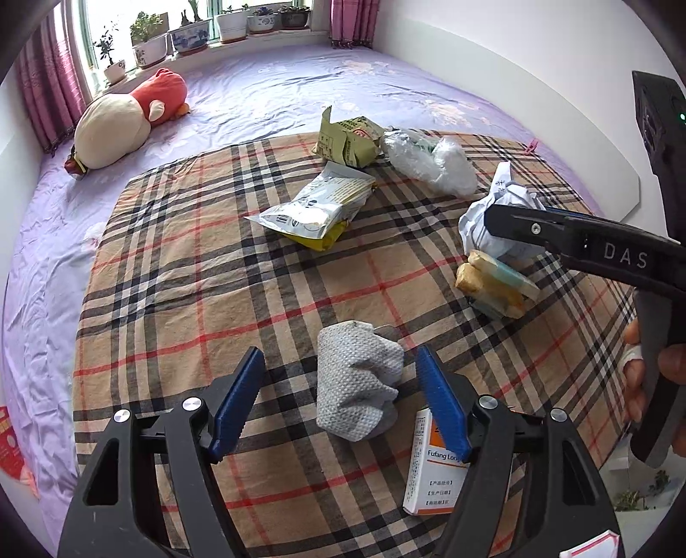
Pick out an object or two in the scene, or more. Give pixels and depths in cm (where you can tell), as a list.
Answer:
- crumpled grey tissue [356,382]: 9.8 cm
- clear plastic bag [433,161]
- silver snack bag [317,206]: 15.3 cm
- plush toy [124,122]
- olive green bag [347,140]: 16.8 cm
- orange-and-white medicine box [433,468]: 8.4 cm

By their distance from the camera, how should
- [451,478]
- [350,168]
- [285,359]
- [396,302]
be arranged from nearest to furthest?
[451,478] → [285,359] → [396,302] → [350,168]

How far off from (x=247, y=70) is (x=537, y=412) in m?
1.546

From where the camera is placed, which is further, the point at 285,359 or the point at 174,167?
the point at 174,167

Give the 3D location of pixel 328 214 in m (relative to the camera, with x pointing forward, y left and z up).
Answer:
(0.147, 0.008, 0.039)

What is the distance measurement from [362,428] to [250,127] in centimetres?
83.7

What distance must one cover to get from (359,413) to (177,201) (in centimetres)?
20.7

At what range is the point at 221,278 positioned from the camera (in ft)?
0.475

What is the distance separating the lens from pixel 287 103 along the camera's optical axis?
76.9cm

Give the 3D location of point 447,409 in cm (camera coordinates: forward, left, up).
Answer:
(7.8, -3.7, -4.4)

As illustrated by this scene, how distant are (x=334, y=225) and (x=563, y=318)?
18.1 centimetres

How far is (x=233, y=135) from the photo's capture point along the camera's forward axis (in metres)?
0.648

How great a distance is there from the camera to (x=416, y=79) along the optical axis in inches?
40.37

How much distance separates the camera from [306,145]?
231 millimetres

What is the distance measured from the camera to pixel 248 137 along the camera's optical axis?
0.643 metres

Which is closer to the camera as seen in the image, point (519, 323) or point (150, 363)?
point (150, 363)

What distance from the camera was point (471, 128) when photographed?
2.633 feet

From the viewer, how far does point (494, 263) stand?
0.129 metres
